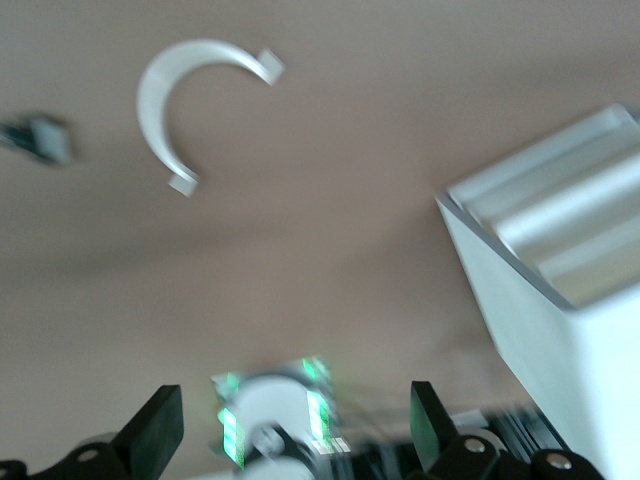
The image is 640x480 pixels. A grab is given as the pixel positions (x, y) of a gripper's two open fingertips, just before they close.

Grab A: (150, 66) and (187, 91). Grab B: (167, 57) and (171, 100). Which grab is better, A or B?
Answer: A

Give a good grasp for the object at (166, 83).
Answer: [[154, 69], [181, 91]]

